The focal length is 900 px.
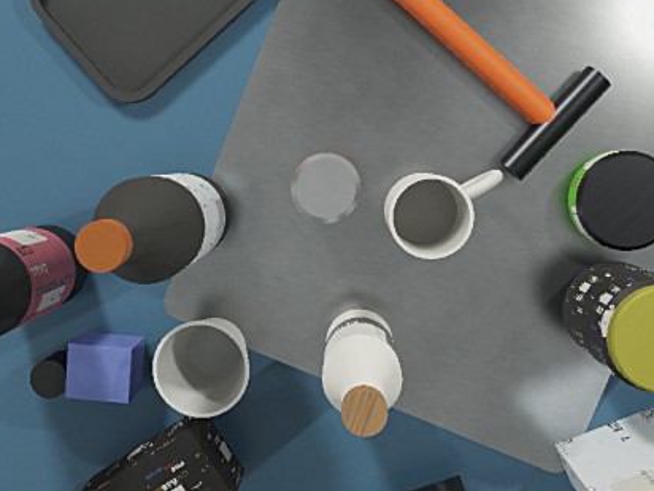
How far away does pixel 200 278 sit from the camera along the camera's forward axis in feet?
2.699

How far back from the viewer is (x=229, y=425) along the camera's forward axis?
2.741 feet

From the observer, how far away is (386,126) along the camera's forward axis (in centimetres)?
80.6

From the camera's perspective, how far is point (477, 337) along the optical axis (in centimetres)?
82.2

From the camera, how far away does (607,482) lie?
2.359 ft

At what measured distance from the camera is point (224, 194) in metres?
0.809

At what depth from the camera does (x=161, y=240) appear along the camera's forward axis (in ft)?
1.942

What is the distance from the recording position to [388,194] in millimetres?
811
